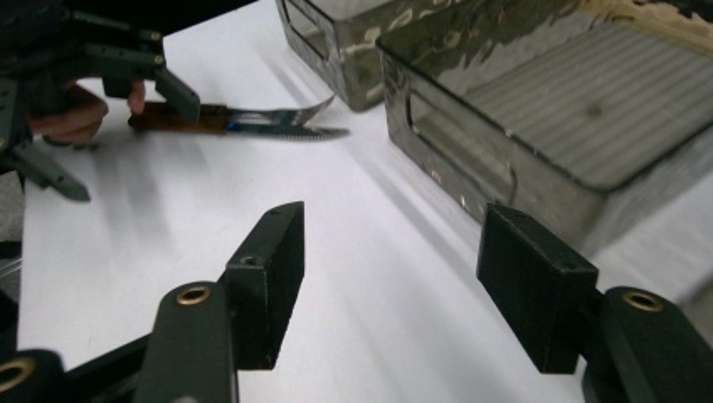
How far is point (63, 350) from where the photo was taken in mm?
209

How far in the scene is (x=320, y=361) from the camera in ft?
0.597

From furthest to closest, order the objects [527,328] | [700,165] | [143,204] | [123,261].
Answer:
[143,204] > [123,261] > [700,165] > [527,328]

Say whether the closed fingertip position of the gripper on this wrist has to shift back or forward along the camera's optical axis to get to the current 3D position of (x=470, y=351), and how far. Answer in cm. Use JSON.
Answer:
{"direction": "forward", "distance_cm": 6.1}

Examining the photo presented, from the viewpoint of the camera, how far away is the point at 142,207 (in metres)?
0.272

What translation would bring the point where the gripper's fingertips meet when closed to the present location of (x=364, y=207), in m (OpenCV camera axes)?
(-0.004, -0.003, 0.126)

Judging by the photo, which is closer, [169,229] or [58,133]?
[169,229]

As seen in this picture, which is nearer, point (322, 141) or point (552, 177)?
point (552, 177)

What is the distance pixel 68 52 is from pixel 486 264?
290 millimetres

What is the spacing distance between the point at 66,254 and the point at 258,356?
26.0cm

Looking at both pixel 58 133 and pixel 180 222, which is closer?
pixel 180 222

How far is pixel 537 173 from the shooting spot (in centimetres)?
14.9

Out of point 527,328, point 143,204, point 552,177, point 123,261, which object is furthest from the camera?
point 143,204

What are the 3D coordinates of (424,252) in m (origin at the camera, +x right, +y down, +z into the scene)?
(0.039, 0.029, 0.211)

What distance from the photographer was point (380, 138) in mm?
276

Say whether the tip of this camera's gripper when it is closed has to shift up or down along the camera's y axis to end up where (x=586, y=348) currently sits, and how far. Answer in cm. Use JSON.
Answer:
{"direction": "down", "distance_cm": 2.2}

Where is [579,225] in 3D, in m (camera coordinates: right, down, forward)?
(0.090, 0.010, 0.147)

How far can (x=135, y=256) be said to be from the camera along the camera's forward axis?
24.4 centimetres

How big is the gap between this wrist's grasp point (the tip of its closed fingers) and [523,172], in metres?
0.078

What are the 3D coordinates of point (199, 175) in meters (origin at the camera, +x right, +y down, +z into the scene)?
(-0.122, -0.020, 0.284)

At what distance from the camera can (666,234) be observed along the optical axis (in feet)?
0.638

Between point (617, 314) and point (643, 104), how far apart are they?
265mm

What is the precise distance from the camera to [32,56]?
8.99 inches

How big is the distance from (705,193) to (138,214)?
36.4cm

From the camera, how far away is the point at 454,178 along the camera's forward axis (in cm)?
21.4

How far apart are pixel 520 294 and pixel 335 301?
13.2cm

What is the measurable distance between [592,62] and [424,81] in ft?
0.634
